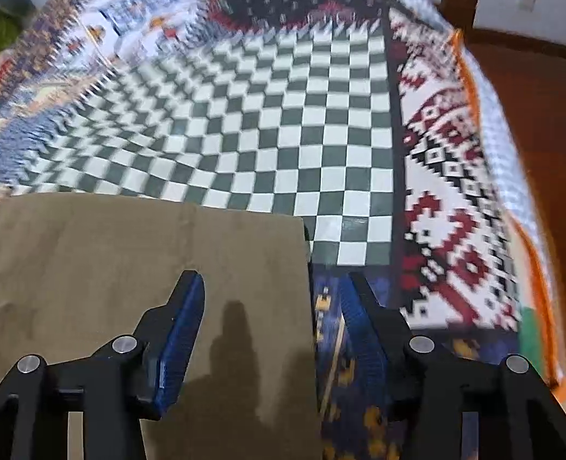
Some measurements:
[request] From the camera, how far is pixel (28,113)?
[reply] ~0.269 m.
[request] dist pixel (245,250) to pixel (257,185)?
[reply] ~0.055 m.
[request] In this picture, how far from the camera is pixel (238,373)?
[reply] ~0.137 m.
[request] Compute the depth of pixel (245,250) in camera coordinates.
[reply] ~0.169 m.
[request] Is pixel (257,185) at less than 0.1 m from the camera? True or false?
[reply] False.
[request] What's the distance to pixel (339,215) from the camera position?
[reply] ~0.183 m.
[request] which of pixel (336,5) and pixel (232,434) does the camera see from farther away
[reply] Pixel (336,5).
